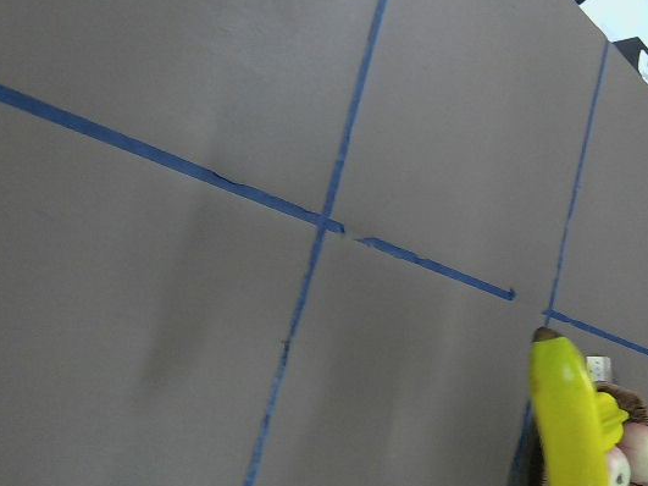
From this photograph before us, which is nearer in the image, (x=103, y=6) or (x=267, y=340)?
(x=103, y=6)

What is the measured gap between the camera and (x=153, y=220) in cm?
40.7

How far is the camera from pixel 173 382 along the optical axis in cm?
42.1

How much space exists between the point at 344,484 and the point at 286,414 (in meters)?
0.104

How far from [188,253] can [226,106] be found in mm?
115

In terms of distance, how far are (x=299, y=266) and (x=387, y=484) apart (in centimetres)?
24.9

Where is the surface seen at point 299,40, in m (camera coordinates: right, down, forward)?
(-0.020, -0.168, 0.474)

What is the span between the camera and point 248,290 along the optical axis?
17.97 inches

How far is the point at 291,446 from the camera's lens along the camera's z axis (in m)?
0.489

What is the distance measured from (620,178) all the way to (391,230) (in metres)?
0.484

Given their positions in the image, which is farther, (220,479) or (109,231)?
(220,479)

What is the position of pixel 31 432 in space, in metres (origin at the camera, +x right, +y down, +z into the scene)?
(-0.185, 0.120, 0.365)

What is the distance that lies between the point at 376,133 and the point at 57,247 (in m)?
0.293

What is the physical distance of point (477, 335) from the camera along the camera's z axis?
641mm

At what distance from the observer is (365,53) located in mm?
519

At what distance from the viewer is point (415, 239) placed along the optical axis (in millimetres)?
572

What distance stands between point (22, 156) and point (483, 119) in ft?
1.522

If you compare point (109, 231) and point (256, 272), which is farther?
point (256, 272)

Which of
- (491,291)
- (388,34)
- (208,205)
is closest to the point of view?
(208,205)

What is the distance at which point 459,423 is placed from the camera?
2.065 feet

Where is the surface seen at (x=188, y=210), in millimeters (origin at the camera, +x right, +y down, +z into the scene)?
(-100, -24, 422)

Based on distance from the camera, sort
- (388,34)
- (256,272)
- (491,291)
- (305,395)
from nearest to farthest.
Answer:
(256,272) → (305,395) → (388,34) → (491,291)

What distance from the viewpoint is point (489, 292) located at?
0.652 m
